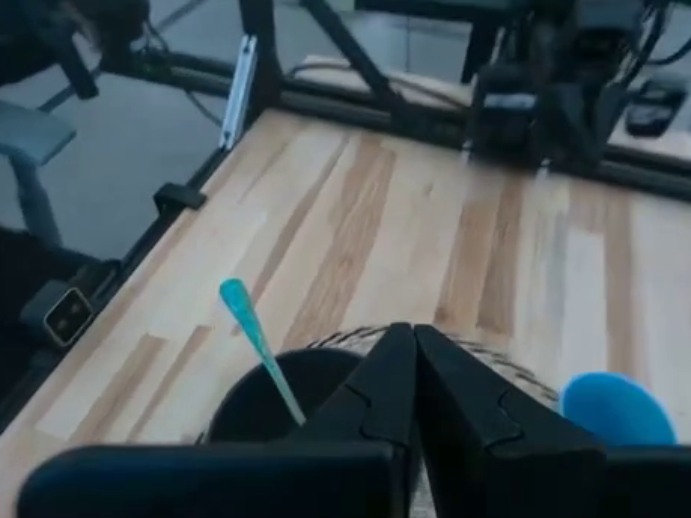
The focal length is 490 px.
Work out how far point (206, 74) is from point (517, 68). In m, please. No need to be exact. 0.52 m
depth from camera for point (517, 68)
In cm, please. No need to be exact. 44 cm
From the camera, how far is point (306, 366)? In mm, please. 392 mm
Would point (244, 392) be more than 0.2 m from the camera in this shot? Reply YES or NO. YES
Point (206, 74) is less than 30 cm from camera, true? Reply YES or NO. NO
